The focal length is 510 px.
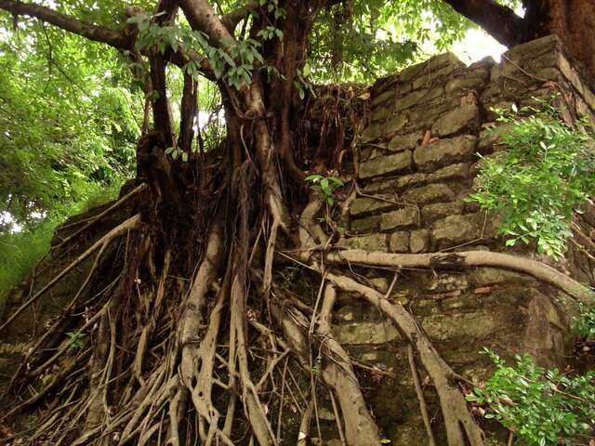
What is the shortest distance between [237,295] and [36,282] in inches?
99.4

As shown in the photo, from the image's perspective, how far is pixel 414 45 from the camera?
4477 millimetres

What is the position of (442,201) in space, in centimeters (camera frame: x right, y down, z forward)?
(83, -12, 290)

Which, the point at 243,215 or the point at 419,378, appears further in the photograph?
the point at 243,215

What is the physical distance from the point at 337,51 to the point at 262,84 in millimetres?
1125

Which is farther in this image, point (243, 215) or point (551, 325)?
point (243, 215)

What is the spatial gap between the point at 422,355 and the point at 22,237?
18.1 feet

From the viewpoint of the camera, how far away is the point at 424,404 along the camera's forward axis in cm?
233

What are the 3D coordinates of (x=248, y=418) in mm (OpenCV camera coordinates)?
(-256, 1027, 2678)

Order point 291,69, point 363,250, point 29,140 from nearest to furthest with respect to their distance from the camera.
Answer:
point 363,250
point 291,69
point 29,140

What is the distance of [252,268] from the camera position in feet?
10.9

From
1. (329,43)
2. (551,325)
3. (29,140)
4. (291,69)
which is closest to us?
(551,325)

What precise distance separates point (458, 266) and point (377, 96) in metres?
1.57

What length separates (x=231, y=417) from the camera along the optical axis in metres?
2.76

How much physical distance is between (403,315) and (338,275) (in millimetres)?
535

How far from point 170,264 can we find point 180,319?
0.65 m

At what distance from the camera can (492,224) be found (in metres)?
2.62

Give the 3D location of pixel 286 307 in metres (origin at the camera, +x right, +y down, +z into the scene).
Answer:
(-0.06, 0.50, 3.05)

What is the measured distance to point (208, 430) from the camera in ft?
8.90

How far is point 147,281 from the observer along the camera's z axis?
3.84m

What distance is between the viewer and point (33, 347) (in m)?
3.89

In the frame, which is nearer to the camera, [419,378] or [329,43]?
[419,378]

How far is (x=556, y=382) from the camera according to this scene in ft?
6.72
